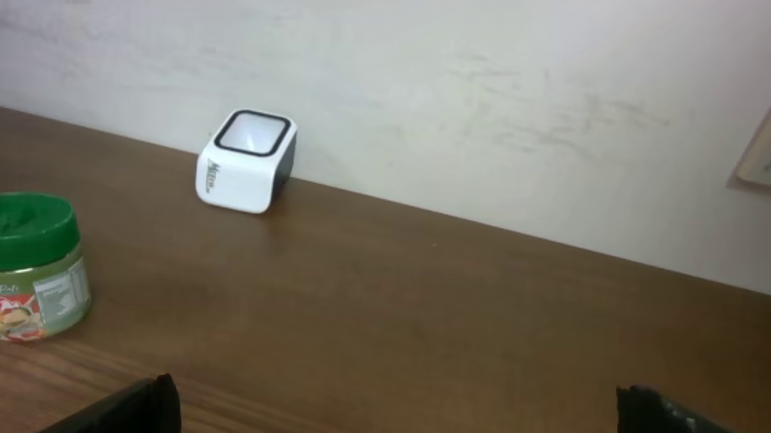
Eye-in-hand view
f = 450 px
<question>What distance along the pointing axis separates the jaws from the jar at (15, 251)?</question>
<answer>Roughly 17.3 cm.</answer>
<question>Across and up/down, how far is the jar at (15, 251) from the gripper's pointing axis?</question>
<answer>Left: 23.1 cm, then down: 4.7 cm.</answer>
